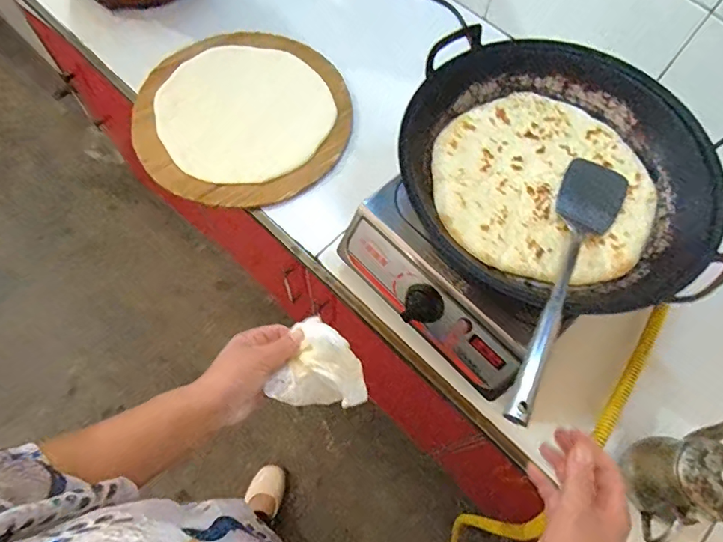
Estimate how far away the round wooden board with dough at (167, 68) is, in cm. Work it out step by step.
Edges: (130, 123), (352, 122)
Physical span ~ 36.8 cm
Span in the image = sqrt((352 - 130)**2 + (123 - 122)**2) = 222 px
Focal length ~ 480 px
Depth = focal length * physical span / span in the image = 480 * 36.8 / 222 = 79.6 cm
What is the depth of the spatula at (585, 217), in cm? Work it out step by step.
Edges: (600, 166), (515, 424)
Physical span ~ 29.2 cm
Span in the image = sqrt((600 - 515)**2 + (424 - 166)**2) = 272 px
Depth = focal length * physical span / span in the image = 480 * 29.2 / 272 = 51.5 cm
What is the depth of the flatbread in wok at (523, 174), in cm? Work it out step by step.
Edges: (432, 188), (656, 188)
Physical span ~ 27.6 cm
Span in the image = 656 - 432 = 224 px
Depth = focal length * physical span / span in the image = 480 * 27.6 / 224 = 59.1 cm
